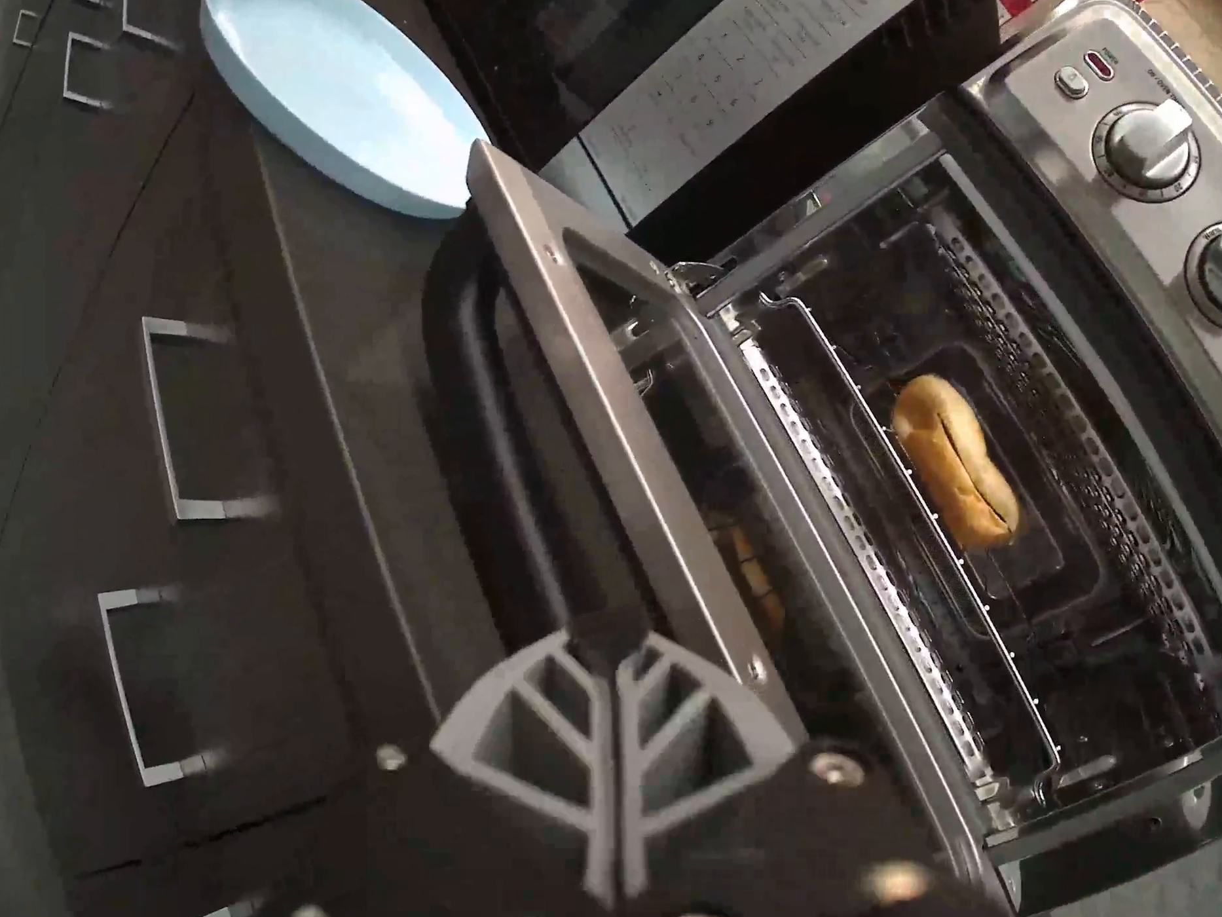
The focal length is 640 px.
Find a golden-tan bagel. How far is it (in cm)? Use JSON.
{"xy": [934, 423], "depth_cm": 33.7}
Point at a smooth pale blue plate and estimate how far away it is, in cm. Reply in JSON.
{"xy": [329, 76], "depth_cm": 31.5}
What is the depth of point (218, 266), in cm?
27.3
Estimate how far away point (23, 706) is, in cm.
54.2
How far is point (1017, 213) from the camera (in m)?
0.290
